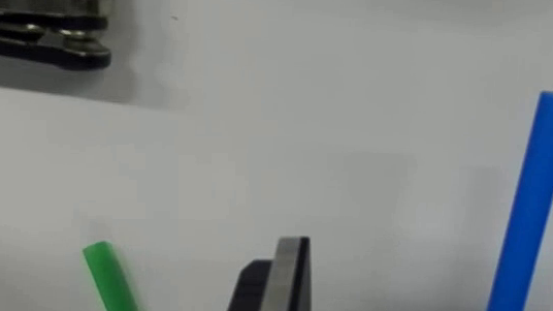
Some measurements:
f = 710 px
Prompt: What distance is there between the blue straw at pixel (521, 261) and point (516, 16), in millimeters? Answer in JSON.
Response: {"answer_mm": 77}

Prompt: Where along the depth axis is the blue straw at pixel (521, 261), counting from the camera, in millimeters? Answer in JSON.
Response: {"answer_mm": 149}

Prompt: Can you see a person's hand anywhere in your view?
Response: No, there isn't a hand in view.

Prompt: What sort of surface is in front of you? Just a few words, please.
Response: A plain, flat white surface

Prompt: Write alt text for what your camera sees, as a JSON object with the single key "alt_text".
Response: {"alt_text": "A green stick, a blue stick and a black-and-silver metal object on a plain white surface, with a gripper at the bottom edge."}

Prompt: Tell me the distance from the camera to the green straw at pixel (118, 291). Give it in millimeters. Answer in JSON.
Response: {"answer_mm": 239}

